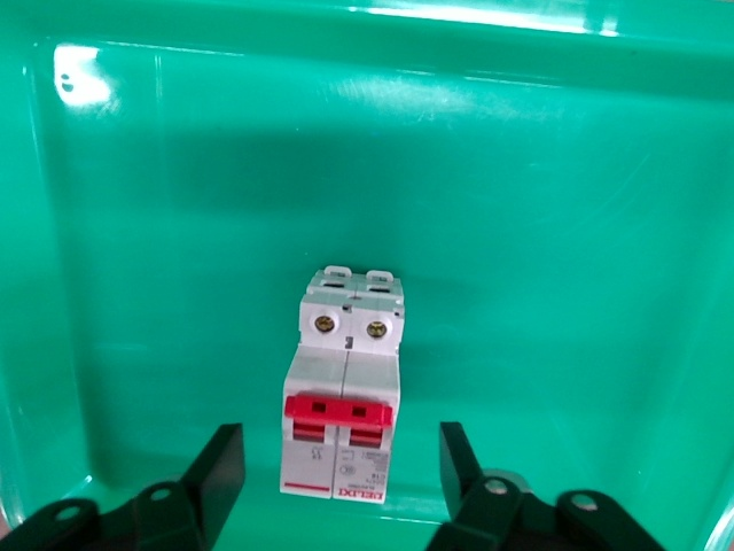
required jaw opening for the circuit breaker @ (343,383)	4 centimetres
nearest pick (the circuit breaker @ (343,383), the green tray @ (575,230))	The circuit breaker
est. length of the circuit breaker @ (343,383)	8 centimetres
